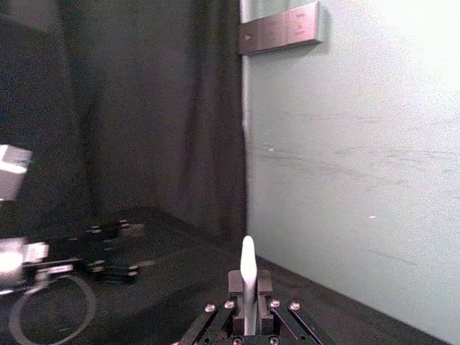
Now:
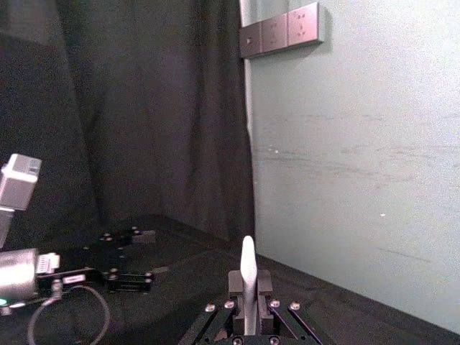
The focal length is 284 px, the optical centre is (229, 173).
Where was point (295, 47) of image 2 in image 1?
[293, 45]
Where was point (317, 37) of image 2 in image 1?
[315, 37]
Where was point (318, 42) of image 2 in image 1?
[316, 42]
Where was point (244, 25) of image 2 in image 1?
[243, 21]
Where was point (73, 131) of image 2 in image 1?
[68, 121]
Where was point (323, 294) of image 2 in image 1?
[307, 293]
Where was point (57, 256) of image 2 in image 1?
[45, 246]
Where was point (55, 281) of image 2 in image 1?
[41, 270]
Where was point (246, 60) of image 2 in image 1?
[245, 56]
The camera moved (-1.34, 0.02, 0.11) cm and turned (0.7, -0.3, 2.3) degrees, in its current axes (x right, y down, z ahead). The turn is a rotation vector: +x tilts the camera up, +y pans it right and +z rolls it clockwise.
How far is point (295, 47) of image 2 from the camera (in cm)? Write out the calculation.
Same point in image 1: (293, 45)
Lens distortion: small
Corrected for the turn = (293, 45) rotated by (-0.7, 0.3, -2.3) degrees = (289, 47)
Disparity in x = 289 - 295 = -6 px, too small to triangulate
Estimated depth: about 76.4 cm
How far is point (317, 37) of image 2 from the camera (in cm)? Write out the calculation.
Same point in image 1: (315, 37)
Lens distortion: small
Corrected for the turn = (315, 37) rotated by (-0.7, 0.3, -2.3) degrees = (311, 38)
Disparity in x = 311 - 317 = -6 px, too small to triangulate
Estimated depth: about 70.3 cm
